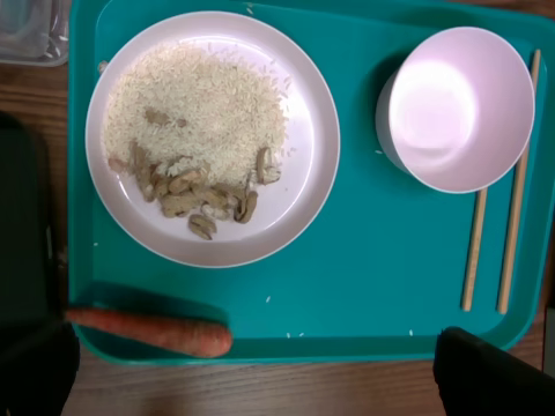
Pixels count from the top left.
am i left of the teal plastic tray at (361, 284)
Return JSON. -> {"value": true}
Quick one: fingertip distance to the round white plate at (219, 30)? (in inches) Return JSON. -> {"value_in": 9.5}
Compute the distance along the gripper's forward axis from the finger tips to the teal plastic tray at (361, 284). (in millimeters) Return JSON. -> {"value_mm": 198}
